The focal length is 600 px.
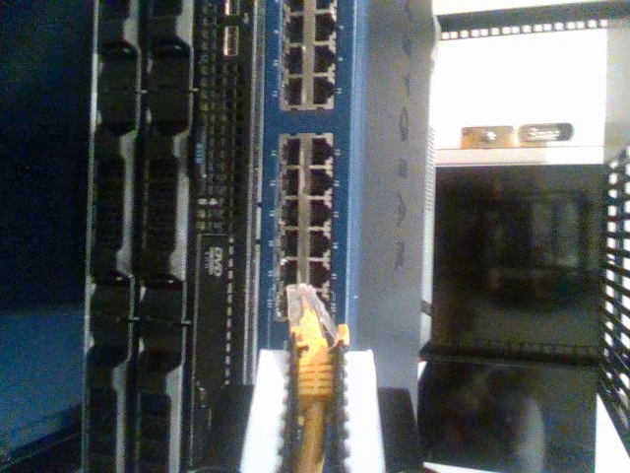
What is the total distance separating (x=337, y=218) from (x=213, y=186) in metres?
0.06

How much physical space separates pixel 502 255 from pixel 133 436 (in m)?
0.71

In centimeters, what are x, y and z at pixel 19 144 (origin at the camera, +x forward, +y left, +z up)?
(41.1, 20.6, 6.1)

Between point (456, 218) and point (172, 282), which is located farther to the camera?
point (456, 218)

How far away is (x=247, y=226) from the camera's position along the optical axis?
274 mm

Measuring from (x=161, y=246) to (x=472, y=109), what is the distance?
0.69 meters

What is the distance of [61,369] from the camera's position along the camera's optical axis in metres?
0.47

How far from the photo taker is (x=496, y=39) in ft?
2.86

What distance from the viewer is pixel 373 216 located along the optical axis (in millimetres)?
314

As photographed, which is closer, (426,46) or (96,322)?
(96,322)

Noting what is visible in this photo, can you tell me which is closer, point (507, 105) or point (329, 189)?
point (329, 189)

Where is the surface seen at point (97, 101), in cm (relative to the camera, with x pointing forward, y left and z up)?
(30.4, 11.3, 6.7)

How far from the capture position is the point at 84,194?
472 mm

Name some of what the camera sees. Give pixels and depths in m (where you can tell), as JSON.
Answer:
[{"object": "clear-tipped plug", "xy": [304, 304]}, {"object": "blue network switch", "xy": [345, 117], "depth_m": 0.273}, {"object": "cable", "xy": [312, 378]}]

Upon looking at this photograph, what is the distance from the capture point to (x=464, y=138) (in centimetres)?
88.5

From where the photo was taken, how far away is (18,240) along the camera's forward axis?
42.0 centimetres

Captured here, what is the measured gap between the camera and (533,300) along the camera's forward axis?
2.951 feet

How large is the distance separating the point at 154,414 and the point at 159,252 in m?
0.08
